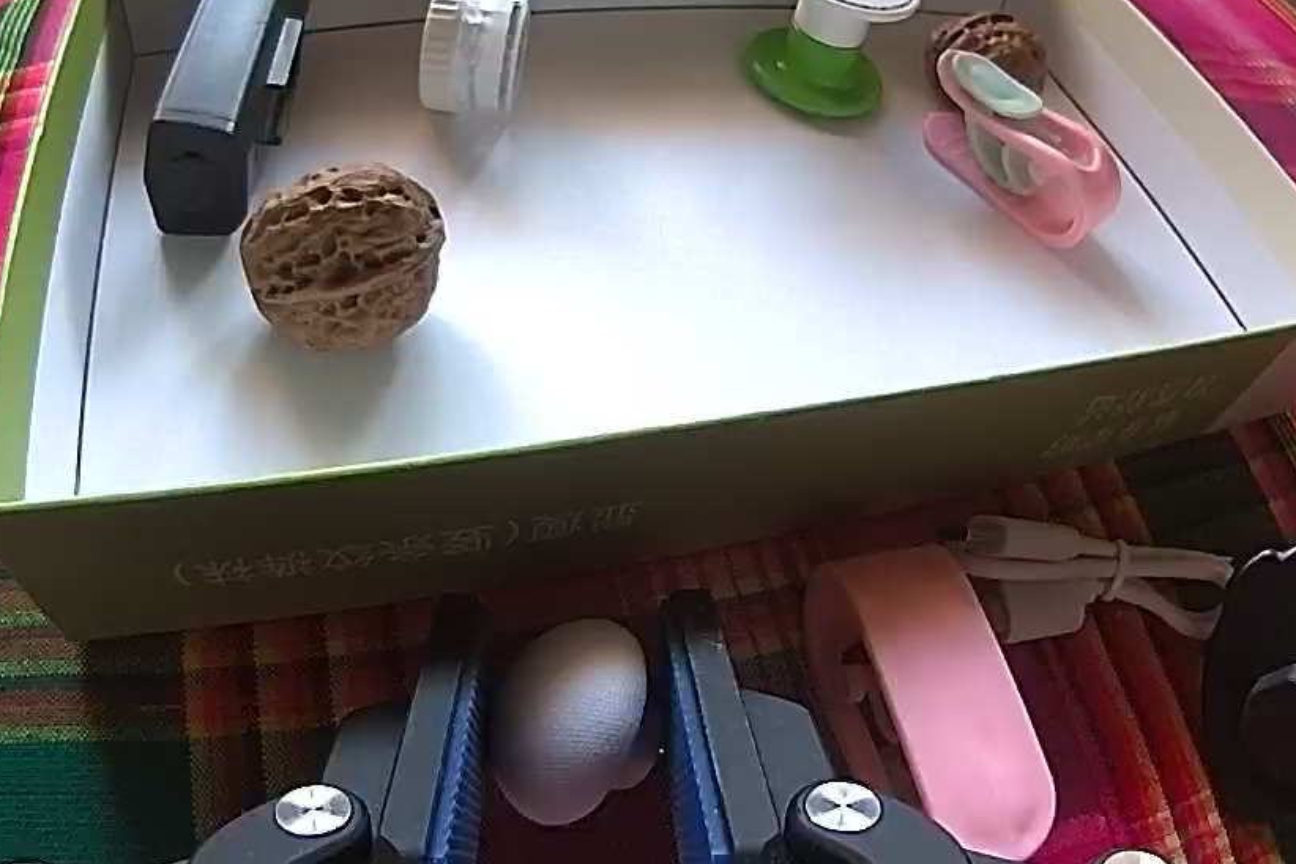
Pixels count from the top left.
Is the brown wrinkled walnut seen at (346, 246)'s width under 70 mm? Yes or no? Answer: Yes.
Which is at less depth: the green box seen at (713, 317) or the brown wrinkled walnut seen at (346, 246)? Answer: The brown wrinkled walnut.
